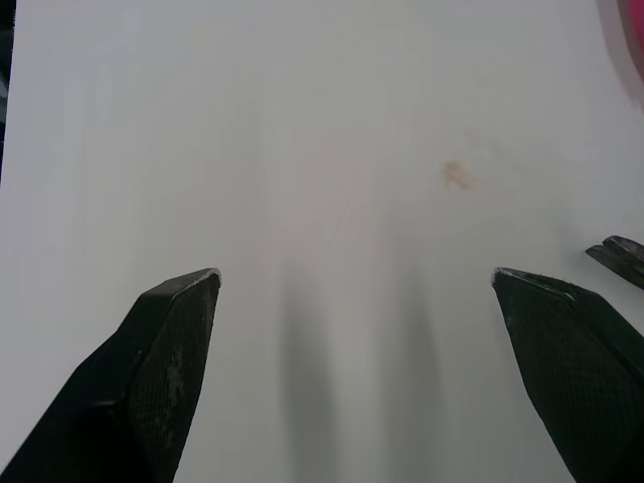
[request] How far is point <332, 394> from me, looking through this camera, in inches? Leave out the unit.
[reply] 5.5
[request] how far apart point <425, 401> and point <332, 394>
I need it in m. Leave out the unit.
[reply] 0.032
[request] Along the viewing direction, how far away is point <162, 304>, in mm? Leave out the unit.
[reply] 71
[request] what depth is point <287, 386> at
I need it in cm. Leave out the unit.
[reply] 14.2
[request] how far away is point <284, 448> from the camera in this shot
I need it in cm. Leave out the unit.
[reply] 13.5
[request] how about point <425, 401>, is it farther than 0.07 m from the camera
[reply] yes
